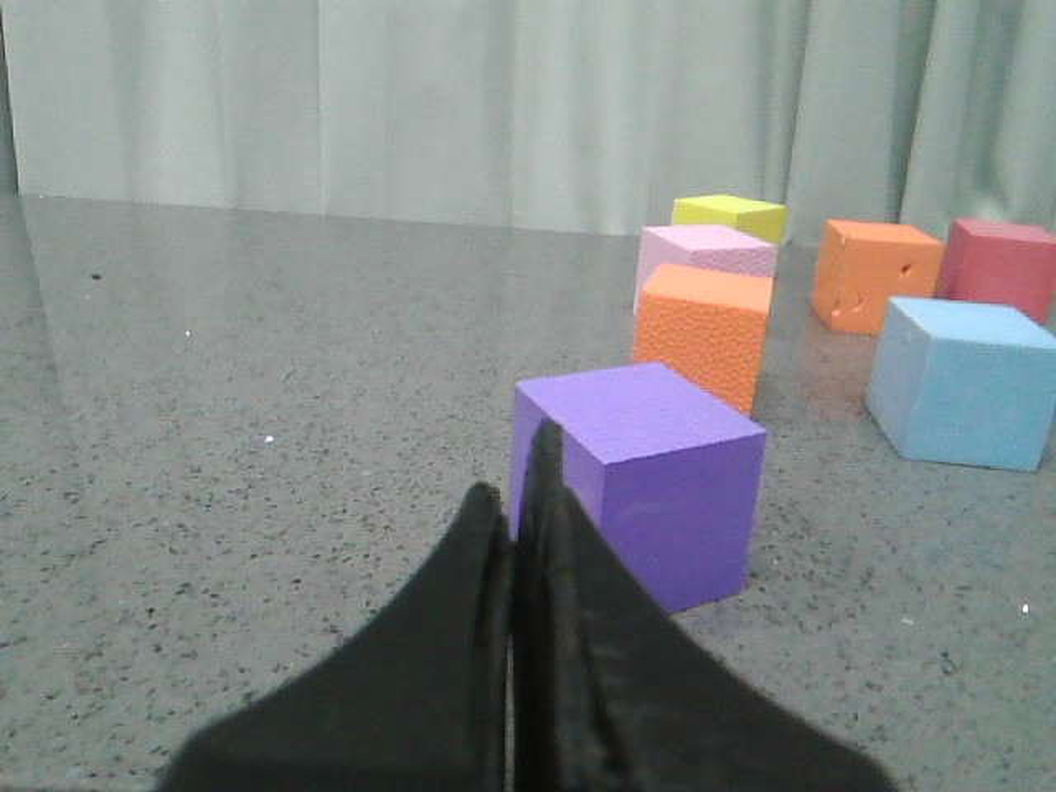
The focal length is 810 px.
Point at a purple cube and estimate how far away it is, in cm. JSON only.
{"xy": [662, 457], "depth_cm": 23.2}
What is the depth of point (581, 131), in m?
0.74
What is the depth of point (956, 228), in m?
0.59
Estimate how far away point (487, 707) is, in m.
0.08
